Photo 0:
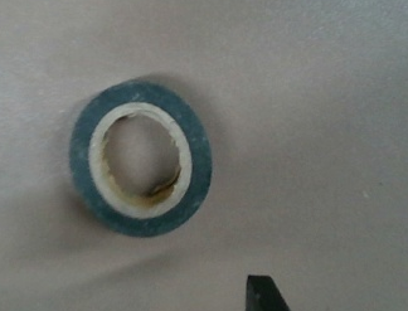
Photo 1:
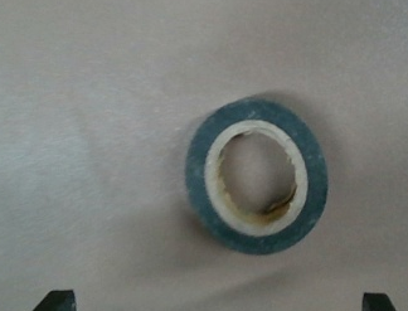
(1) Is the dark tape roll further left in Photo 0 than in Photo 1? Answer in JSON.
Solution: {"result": "yes"}
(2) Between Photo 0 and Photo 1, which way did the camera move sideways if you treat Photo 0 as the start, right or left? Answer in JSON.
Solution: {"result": "left"}
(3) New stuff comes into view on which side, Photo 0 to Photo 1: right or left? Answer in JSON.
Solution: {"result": "left"}
